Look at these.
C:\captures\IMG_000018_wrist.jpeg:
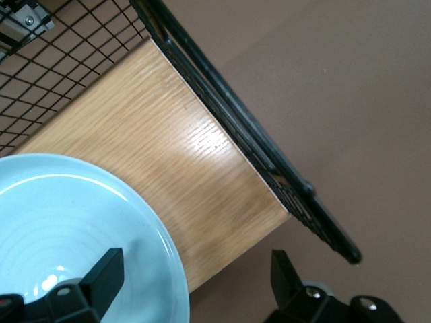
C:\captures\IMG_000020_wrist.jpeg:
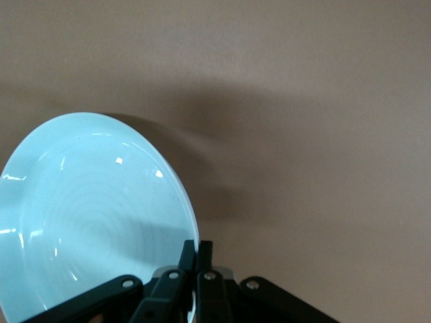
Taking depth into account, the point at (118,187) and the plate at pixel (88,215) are 1.3 inches apart.
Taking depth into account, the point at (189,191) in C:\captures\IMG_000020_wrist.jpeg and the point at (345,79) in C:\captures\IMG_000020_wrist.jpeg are 6.0 inches apart.
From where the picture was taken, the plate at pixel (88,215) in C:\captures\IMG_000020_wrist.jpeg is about 7.3 inches away.
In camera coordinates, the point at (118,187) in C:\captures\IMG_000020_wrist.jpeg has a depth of 7.1 inches.
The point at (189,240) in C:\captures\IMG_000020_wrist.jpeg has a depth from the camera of 6.1 inches.
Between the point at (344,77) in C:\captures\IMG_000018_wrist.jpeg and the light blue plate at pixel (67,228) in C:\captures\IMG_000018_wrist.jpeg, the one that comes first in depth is the light blue plate at pixel (67,228) in C:\captures\IMG_000018_wrist.jpeg.
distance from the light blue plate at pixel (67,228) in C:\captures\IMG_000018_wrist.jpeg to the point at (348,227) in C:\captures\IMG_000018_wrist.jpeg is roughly 12.0 inches
